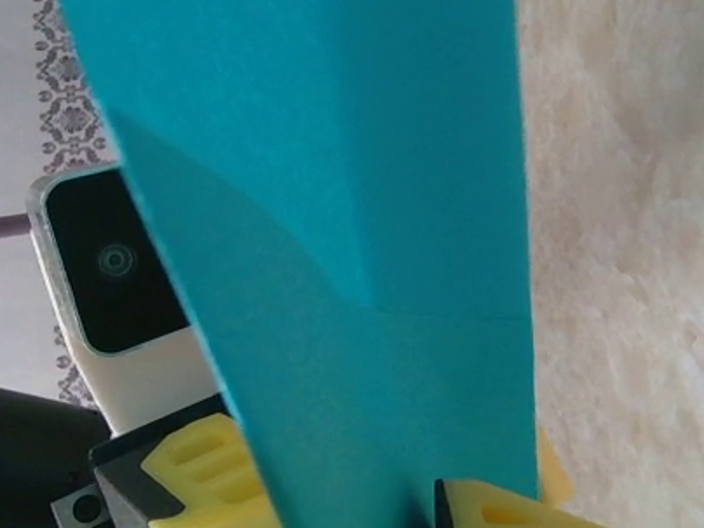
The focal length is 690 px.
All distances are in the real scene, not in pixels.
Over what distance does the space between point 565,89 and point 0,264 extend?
61.8 cm

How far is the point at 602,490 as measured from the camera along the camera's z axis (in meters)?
0.539

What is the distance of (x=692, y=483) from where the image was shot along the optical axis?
1.263 ft

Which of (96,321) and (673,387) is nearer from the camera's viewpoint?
(96,321)

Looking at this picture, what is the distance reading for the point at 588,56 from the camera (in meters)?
0.473

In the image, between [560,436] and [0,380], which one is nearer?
[560,436]

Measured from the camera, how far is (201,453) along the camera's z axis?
0.133 metres

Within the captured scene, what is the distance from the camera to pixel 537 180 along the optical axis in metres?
0.621

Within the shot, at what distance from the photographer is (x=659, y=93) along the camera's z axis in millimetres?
375

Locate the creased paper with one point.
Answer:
(305, 89)

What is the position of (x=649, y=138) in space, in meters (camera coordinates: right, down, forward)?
(0.177, -0.075, 0.393)

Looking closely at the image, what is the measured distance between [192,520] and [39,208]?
8.7 cm

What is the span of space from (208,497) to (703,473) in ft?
1.140

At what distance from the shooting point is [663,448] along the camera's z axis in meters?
0.419

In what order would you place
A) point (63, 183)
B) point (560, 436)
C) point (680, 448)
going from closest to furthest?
point (63, 183)
point (680, 448)
point (560, 436)

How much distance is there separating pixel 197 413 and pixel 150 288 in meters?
0.032

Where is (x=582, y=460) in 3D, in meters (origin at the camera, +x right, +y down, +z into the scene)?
(0.199, 0.169, 0.576)

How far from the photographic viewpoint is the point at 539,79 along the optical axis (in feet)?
1.917
